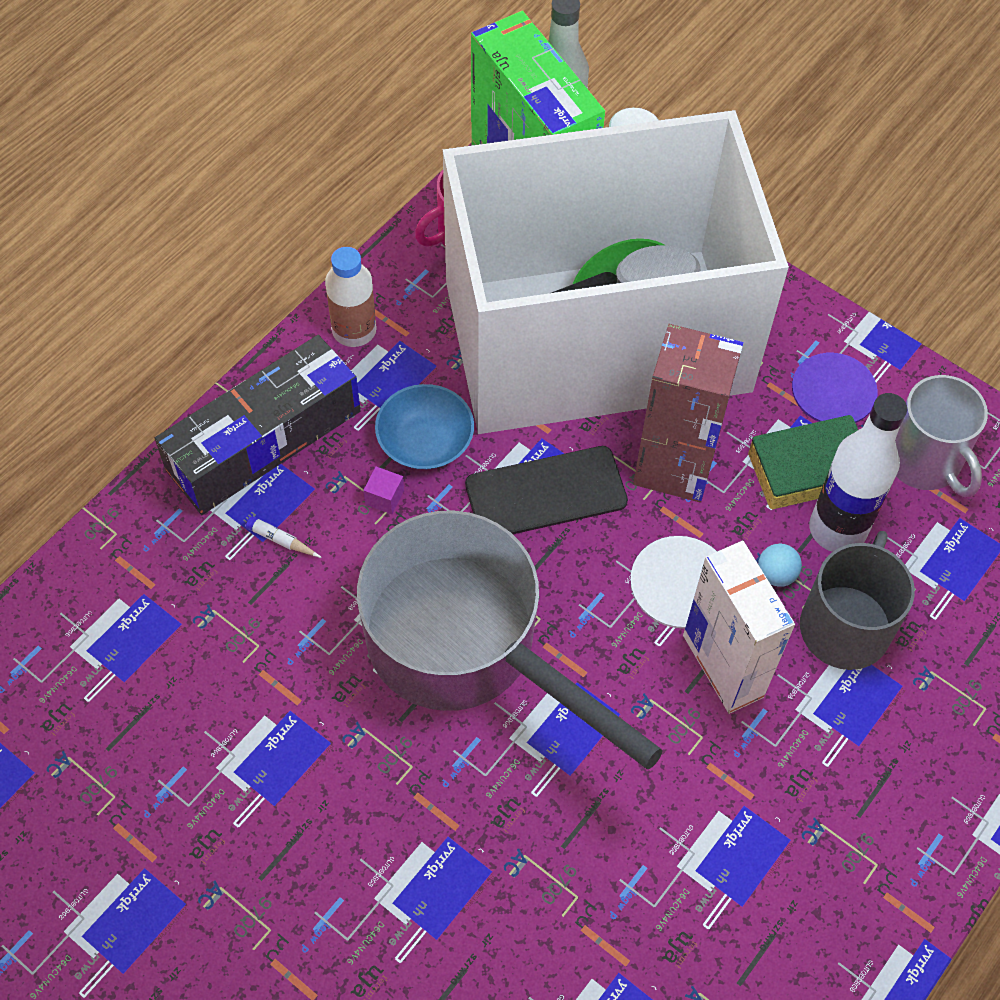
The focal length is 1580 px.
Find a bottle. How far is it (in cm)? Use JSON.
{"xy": [350, 299], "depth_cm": 164.2}
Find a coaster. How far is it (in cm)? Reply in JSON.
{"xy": [834, 387], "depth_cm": 169.6}
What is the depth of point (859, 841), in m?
1.461
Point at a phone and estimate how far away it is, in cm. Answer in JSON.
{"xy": [548, 490], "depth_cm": 162.6}
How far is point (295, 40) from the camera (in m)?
2.874
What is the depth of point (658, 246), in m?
1.629
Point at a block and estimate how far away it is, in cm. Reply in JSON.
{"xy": [383, 490], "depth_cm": 159.8}
